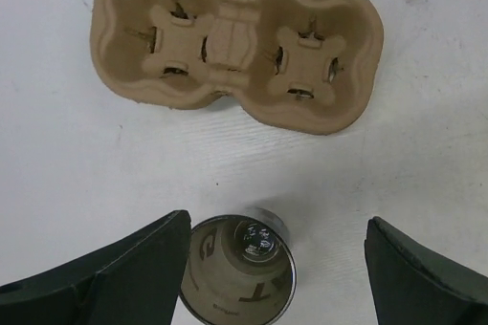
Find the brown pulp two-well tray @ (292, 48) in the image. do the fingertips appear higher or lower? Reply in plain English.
The fingertips are lower in the image.
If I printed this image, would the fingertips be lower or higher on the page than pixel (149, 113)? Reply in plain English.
The fingertips are lower in the image.
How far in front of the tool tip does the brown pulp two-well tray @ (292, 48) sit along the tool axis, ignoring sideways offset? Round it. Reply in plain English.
20 centimeters more.
